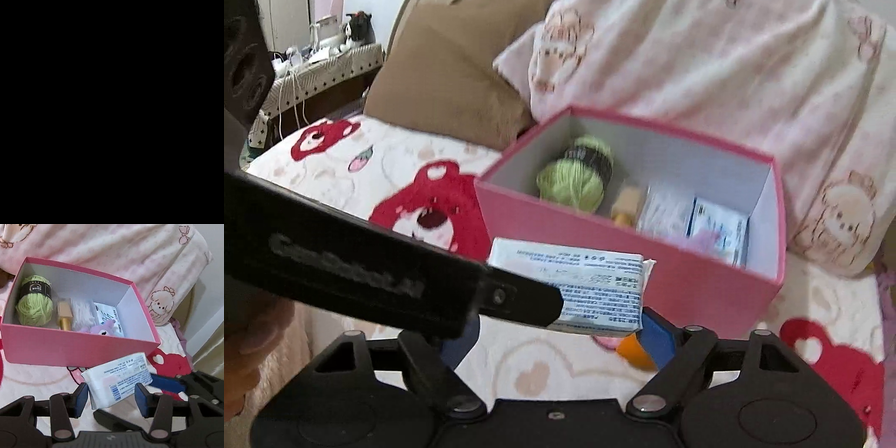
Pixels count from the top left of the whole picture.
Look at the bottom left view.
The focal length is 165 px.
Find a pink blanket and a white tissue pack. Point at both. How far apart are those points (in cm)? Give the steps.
Pink blanket: at (108, 249), depth ≈ 36.8 cm
White tissue pack: at (119, 380), depth ≈ 16.5 cm
Offset across the image ≈ 28.5 cm
Depth offset = 36.8 - 16.5 = 20.3 cm
Straight-line distance = √(offset across the image² + depth offset²) = √(28.5² + 20.3²) = 35.0 cm
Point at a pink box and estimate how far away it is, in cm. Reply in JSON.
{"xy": [73, 346], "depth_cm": 26.1}
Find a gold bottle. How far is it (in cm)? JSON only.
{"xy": [63, 317], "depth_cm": 34.5}
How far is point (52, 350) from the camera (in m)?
0.258
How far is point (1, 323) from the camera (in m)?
0.183
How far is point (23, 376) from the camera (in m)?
0.261
